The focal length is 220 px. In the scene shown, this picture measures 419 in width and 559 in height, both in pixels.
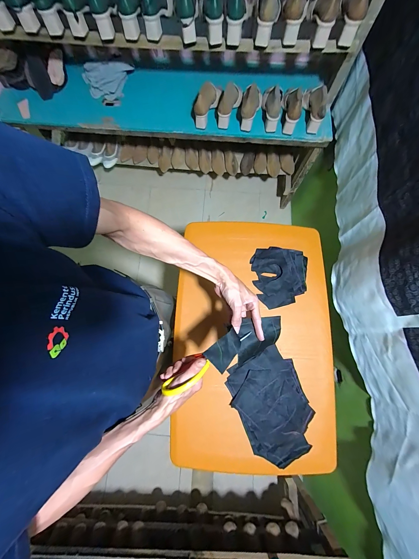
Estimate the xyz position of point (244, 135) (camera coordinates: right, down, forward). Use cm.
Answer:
(16.4, -66.8, 100.8)

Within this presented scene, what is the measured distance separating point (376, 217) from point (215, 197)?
1202mm

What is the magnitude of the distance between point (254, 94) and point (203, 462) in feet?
4.264

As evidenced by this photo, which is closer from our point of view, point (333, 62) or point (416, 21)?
point (416, 21)

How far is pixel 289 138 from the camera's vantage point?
3.307 ft

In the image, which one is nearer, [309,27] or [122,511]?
[309,27]

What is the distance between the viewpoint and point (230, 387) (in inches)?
25.56

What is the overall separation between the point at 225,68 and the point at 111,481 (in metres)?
2.292

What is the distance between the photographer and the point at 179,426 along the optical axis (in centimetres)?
61.7

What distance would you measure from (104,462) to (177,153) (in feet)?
4.923

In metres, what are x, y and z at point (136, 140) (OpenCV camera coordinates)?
(-0.462, -0.874, 1.371)

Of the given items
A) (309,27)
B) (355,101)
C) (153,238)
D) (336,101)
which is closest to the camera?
(153,238)

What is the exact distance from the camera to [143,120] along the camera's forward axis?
103.3 cm

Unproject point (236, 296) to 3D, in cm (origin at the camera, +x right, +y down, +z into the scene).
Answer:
(5.8, 3.5, 46.2)

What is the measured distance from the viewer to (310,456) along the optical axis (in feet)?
2.028

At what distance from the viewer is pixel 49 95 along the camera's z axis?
1.064 meters

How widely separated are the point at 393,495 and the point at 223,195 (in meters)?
1.682

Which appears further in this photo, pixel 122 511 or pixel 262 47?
pixel 122 511

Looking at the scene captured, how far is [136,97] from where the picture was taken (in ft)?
3.505

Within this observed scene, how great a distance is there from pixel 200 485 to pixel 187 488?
0.240 feet

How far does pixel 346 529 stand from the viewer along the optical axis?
0.764 metres

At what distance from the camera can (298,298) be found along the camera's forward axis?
0.706 metres

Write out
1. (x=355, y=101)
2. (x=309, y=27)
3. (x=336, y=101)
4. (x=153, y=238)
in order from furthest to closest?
1. (x=336, y=101)
2. (x=355, y=101)
3. (x=309, y=27)
4. (x=153, y=238)
